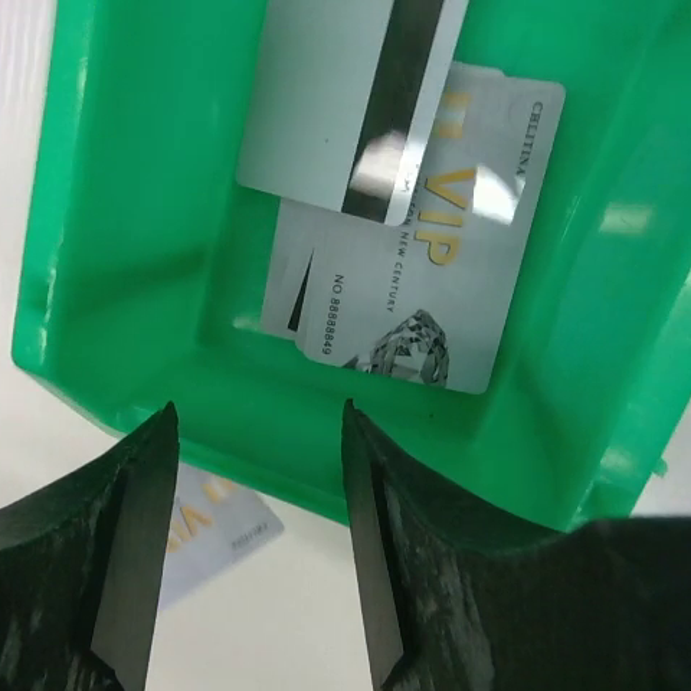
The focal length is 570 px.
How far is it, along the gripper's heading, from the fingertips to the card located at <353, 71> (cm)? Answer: 7.5 cm
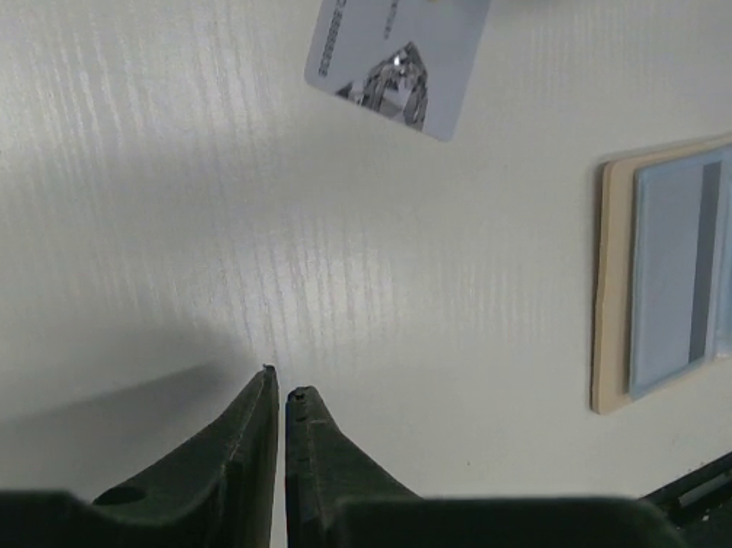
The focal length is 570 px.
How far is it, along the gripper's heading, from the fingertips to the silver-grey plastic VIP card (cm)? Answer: 9.0 cm
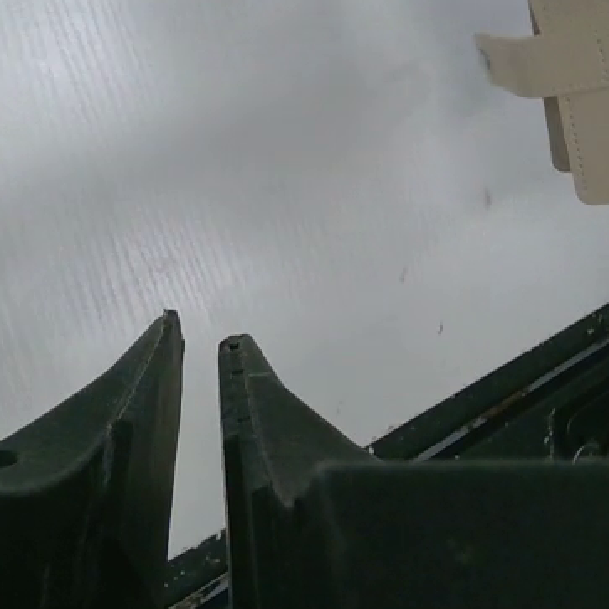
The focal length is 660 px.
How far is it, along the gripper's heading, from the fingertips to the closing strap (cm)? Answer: 10.6 cm
